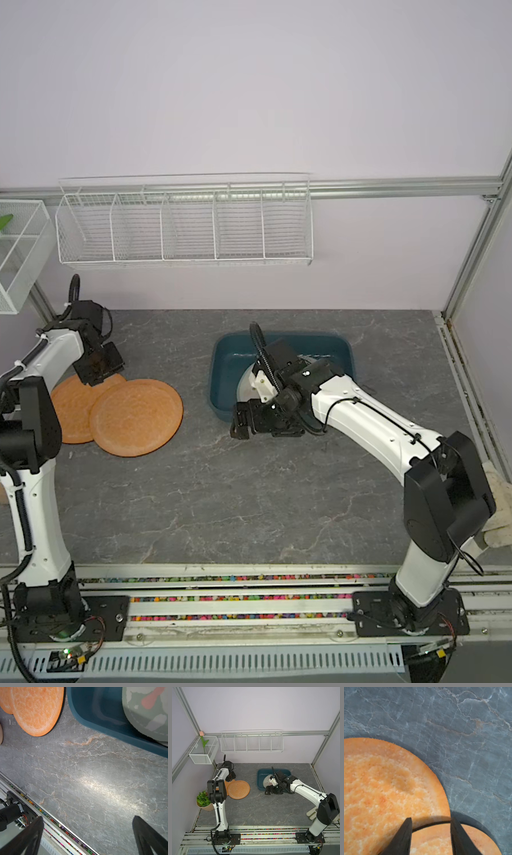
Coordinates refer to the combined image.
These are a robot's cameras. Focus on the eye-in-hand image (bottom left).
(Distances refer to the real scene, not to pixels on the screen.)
* **Euclidean pixel 39,833–pixel 141,785:** 181mm
* **excess range of pixel 58,815 relative to pixel 141,785:** 132mm
* **d(pixel 58,815, pixel 149,703):** 346mm
* **which farther pixel 90,709 or pixel 3,775:** pixel 3,775
* **pixel 39,833 depth from viewpoint:** 95mm
* **distant one of pixel 55,700, pixel 149,703:** pixel 55,700
